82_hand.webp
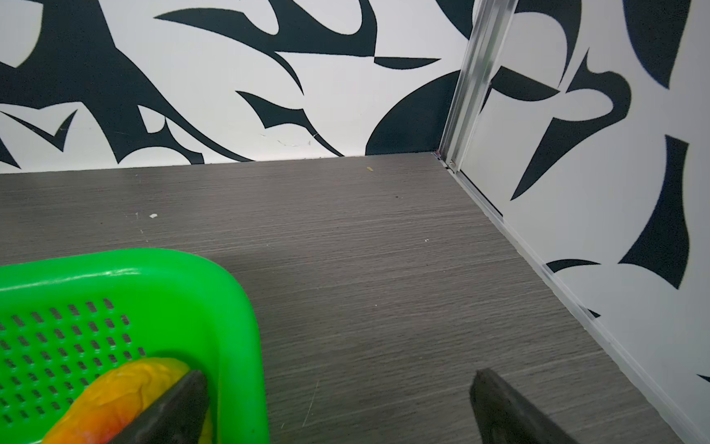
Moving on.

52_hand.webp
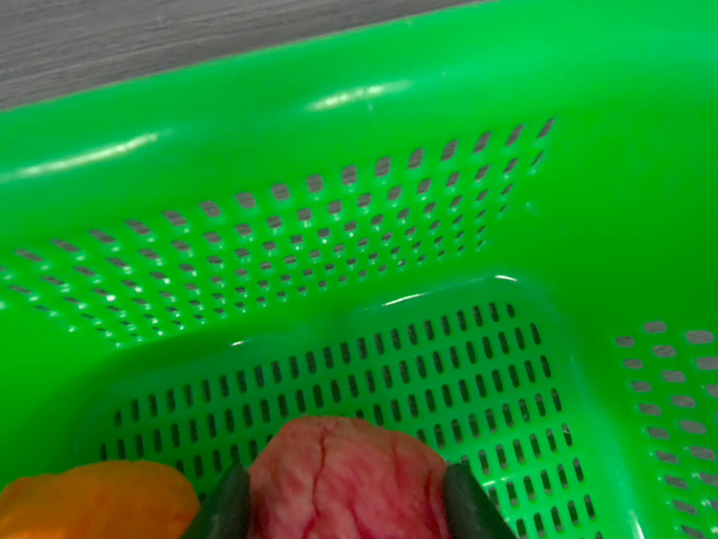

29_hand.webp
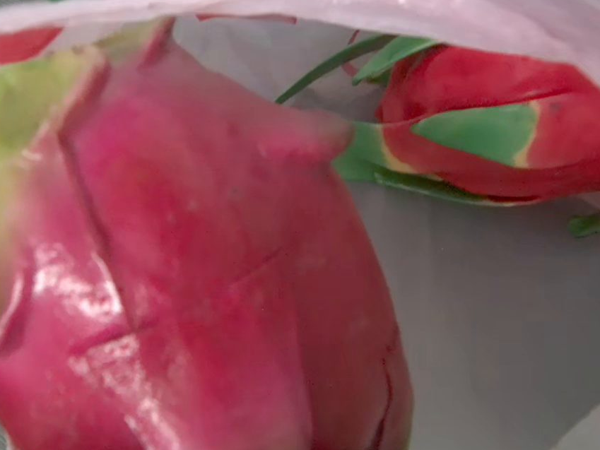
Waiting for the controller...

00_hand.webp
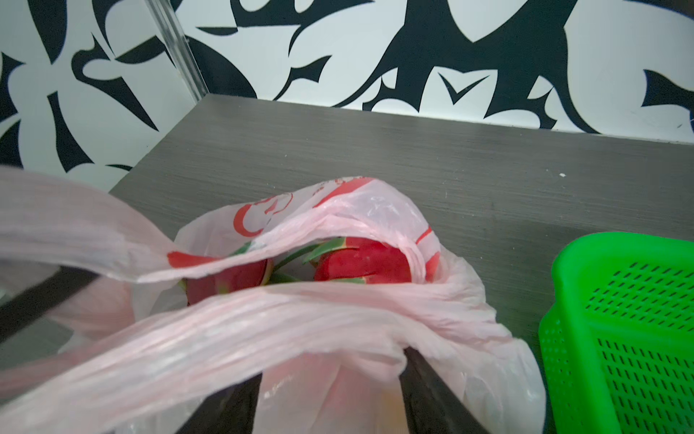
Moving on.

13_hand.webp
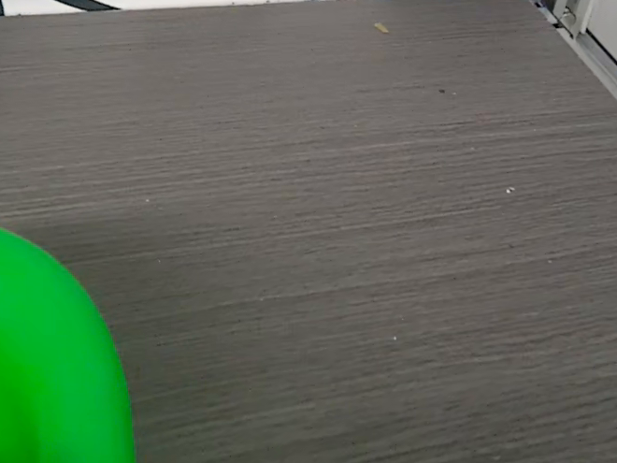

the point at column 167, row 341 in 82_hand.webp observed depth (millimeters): 142
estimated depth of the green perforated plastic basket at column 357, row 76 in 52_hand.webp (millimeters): 69
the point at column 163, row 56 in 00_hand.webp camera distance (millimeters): 520
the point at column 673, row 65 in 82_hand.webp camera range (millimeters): 235
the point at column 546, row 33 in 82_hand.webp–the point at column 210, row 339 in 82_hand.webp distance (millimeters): 445
